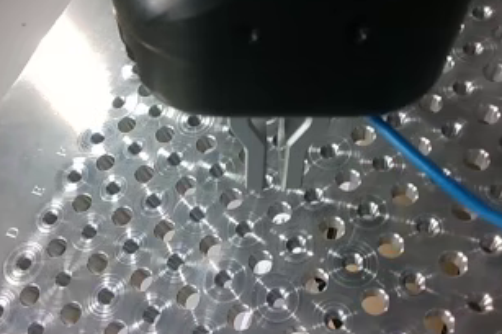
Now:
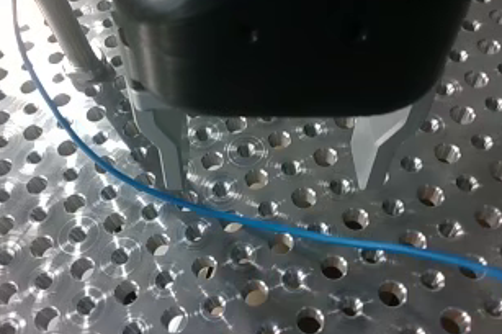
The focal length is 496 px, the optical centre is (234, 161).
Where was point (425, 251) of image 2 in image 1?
out of view
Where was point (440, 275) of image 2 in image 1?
out of view
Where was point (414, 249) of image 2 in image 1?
out of view
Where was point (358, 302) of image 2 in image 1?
out of view
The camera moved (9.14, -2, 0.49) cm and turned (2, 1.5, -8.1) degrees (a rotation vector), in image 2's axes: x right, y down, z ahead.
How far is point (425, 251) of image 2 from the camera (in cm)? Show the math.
Same point in image 1: out of view, so can't triangulate
Depth ~ 16.9 cm
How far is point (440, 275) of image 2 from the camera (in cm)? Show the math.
Same point in image 1: out of view, so can't triangulate
Depth ~ 16.6 cm
